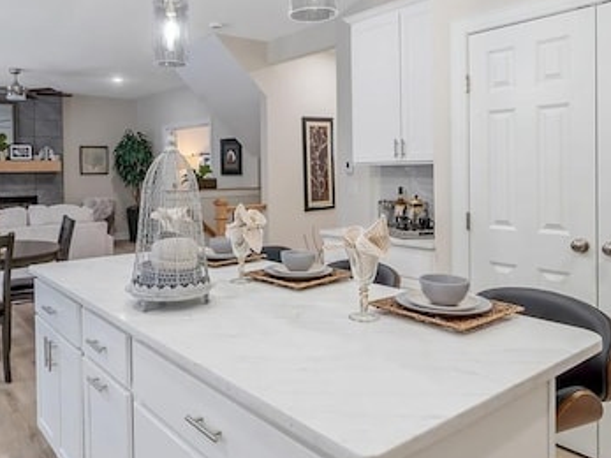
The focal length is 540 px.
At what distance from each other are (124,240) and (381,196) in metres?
6.42

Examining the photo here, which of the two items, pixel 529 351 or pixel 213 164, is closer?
pixel 529 351

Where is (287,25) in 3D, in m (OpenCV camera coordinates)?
(-0.18, -1.95, 4.95)

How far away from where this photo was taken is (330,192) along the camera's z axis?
20.7ft

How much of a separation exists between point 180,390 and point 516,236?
77.0 inches

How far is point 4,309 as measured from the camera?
323 cm

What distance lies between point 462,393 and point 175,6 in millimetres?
1962

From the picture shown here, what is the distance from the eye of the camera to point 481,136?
9.16ft

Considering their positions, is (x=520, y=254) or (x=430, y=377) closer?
(x=430, y=377)

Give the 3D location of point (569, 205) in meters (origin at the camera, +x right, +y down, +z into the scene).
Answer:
(1.16, -0.12, 2.52)

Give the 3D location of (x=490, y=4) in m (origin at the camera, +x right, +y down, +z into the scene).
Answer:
(0.91, -1.12, 2.67)

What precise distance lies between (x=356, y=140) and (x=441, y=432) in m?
2.99

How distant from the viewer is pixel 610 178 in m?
2.39

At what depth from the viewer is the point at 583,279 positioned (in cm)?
253

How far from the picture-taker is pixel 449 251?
3019 millimetres

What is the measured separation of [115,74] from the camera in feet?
23.5

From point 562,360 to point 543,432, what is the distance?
0.16 meters

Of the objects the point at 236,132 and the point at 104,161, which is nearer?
the point at 236,132

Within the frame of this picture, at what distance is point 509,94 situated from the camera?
2.65 metres

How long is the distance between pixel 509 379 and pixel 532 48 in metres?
1.91

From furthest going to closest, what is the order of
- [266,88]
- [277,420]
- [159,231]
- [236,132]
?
1. [236,132]
2. [266,88]
3. [159,231]
4. [277,420]

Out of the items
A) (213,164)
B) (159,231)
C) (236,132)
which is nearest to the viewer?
(159,231)

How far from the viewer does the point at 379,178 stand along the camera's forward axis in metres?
4.18
